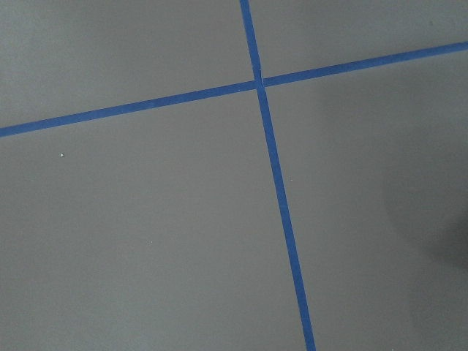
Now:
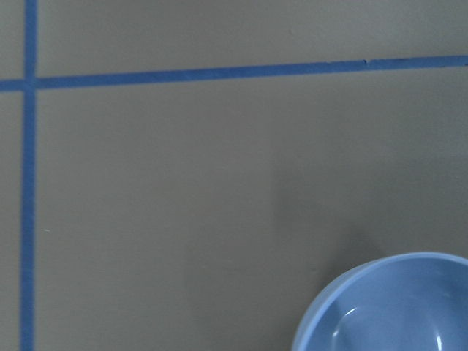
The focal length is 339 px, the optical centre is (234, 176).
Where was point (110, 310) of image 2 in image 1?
[341, 225]
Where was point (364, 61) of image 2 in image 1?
out of view
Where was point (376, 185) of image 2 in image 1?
out of view
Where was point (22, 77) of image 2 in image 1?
[253, 79]
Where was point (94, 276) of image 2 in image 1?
[327, 205]
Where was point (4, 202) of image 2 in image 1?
[259, 165]
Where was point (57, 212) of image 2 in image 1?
[295, 167]
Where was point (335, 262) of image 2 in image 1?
out of view
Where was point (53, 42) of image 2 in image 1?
[269, 51]
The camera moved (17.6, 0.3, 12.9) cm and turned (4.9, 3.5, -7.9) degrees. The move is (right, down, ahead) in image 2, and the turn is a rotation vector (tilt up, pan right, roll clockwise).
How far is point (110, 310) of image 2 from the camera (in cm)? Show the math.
Match in image 1: (341, 225)
Lens distortion: small
Without the rotation = (341, 225) rotated by (-4.9, -3.5, 7.9) degrees = (311, 267)
Disparity in x = 311 - 110 = 201 px
Pixels from centre = 311 - 234 = 77 px
Depth = (focal length · move right - pixels from centre · move ahead) / disparity = (339 · 17.6 - 77 · 12.9) / 201 = (5966.4 - 993.3) / 201 = 4973.1 / 201 = 24.7 cm
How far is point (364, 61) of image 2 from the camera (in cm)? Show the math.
Match in image 1: out of view, so can't triangulate
Depth by eye ≈ 27.9 cm
